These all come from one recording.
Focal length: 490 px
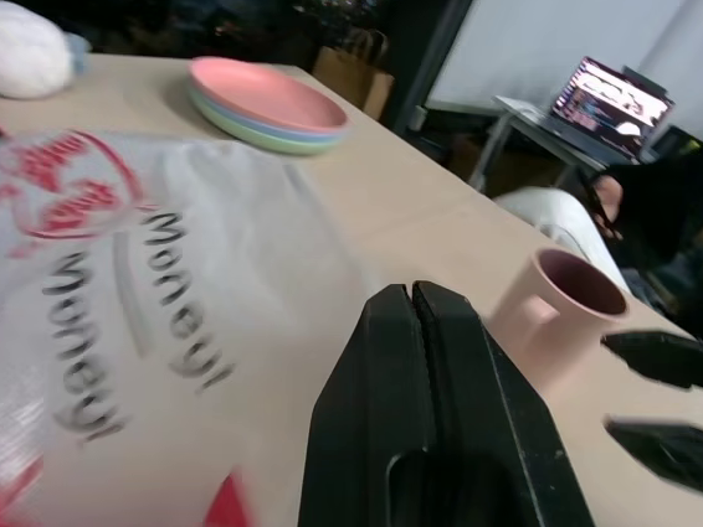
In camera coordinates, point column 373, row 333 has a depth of 7.2 centimeters.
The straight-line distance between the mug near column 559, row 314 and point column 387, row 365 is 28.2 centimeters.
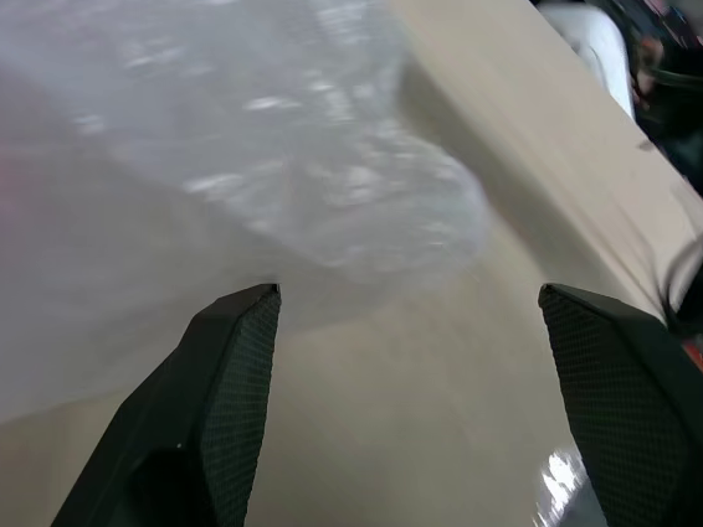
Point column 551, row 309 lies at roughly 9.9 centimeters from the camera.
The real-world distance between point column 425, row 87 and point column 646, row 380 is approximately 27.0 centimeters.
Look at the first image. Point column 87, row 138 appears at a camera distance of 26.4 centimeters.
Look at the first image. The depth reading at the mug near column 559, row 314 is 31.6 centimeters.
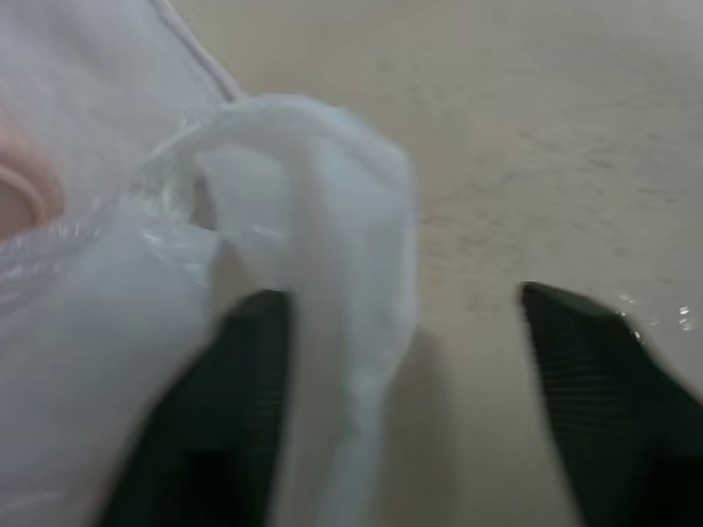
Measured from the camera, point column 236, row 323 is 7.7 centimeters away.
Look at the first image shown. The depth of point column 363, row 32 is 116.4 centimeters.
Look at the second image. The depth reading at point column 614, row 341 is 7.2 centimeters.
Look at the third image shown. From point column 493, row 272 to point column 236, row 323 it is 7.4 centimeters.
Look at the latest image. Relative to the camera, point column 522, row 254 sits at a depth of 13.0 centimeters.
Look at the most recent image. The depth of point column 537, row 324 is 9.7 centimeters.
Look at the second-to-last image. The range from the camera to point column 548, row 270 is 28.8 centimeters.
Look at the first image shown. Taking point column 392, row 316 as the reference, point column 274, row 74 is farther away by 55.5 centimeters.
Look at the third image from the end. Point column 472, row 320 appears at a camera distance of 7.6 centimeters.
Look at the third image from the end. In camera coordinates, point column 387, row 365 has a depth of 6.7 centimeters.
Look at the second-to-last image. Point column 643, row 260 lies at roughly 33.2 centimeters from the camera.
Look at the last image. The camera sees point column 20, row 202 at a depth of 11.8 centimeters.
